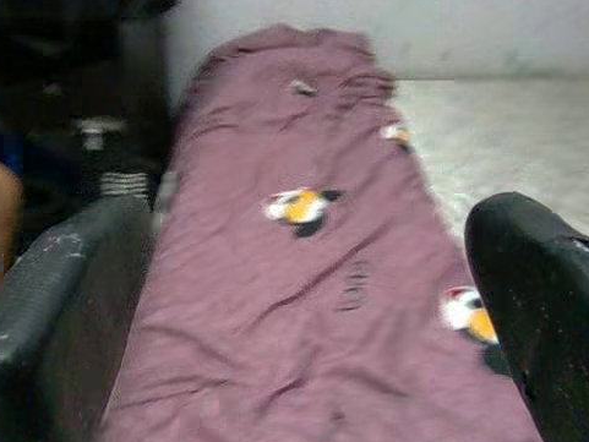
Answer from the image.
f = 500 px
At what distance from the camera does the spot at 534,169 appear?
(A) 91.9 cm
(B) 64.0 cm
(A) 91.9 cm
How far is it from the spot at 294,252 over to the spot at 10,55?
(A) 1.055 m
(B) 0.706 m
(B) 0.706 m
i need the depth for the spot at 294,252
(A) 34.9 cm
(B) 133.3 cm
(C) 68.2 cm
(C) 68.2 cm
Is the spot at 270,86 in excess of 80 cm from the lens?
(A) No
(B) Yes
(B) Yes
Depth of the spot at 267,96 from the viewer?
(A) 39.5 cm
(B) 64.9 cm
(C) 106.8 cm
(C) 106.8 cm
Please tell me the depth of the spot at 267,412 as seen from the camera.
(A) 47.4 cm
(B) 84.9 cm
(A) 47.4 cm
